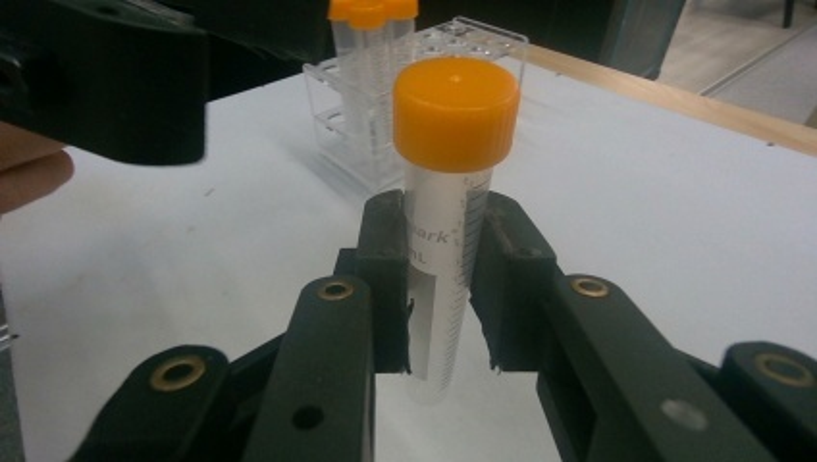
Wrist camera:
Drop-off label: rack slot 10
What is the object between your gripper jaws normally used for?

It is normally used for holding and measuring liquid samples in a lab.

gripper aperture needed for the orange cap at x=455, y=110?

1.7 centimeters

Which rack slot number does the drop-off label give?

The label gives rack slot 10.

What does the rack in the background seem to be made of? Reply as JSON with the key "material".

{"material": "clear plastic"}

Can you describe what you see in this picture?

A black gripper holds a clear tube with an orange screw cap above a white table, with a transparent rack holding more capped tubes behind it and part of a person's hand at the left.

